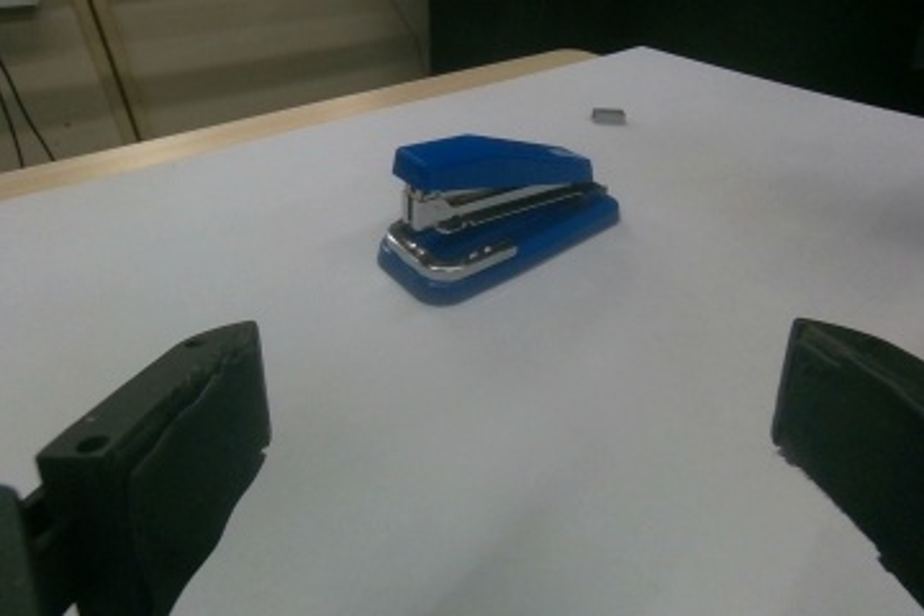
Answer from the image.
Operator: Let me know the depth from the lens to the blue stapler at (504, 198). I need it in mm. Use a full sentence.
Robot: From where the picture was taken, the blue stapler at (504, 198) is about 272 millimetres away.
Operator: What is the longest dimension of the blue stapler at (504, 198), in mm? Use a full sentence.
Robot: Taking its longest dimension, the blue stapler at (504, 198) measures about 109 millimetres.
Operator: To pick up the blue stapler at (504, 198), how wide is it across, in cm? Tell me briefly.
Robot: For the blue stapler at (504, 198), the width is 6.9 centimetres.
